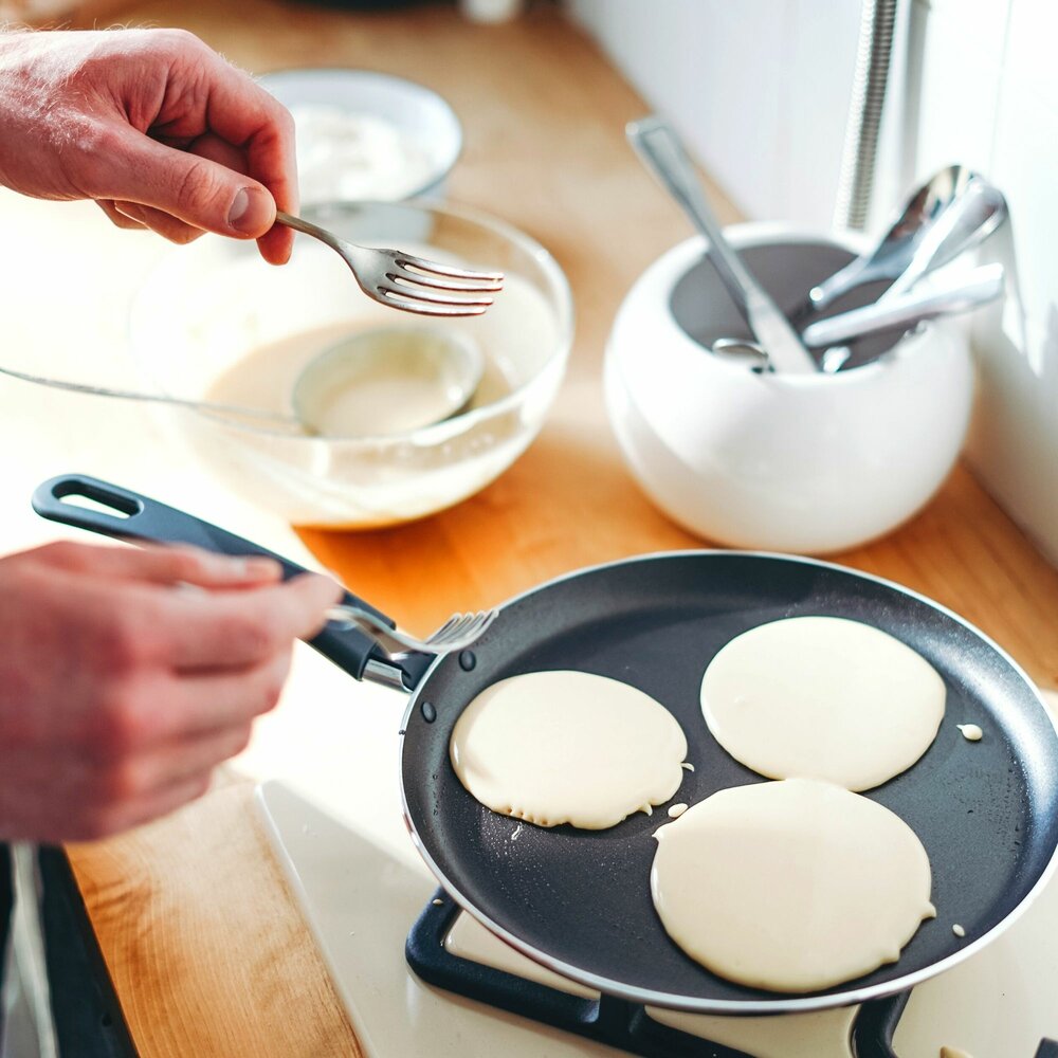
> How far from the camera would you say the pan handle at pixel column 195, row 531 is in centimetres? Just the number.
77.5
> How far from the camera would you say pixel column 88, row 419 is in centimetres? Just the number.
106.6
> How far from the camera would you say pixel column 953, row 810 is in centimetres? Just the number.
76.6
